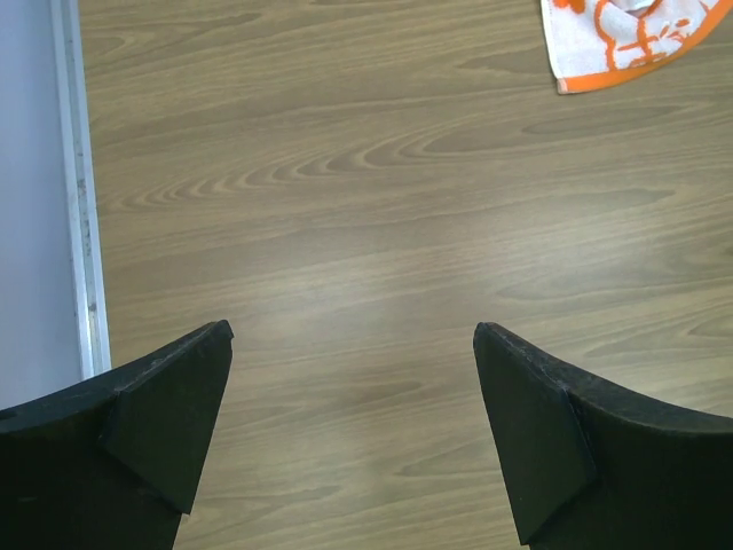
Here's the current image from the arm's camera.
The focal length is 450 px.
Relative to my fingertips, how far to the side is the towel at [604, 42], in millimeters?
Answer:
right by 230 mm
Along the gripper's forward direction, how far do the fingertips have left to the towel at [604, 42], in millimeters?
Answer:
359 mm
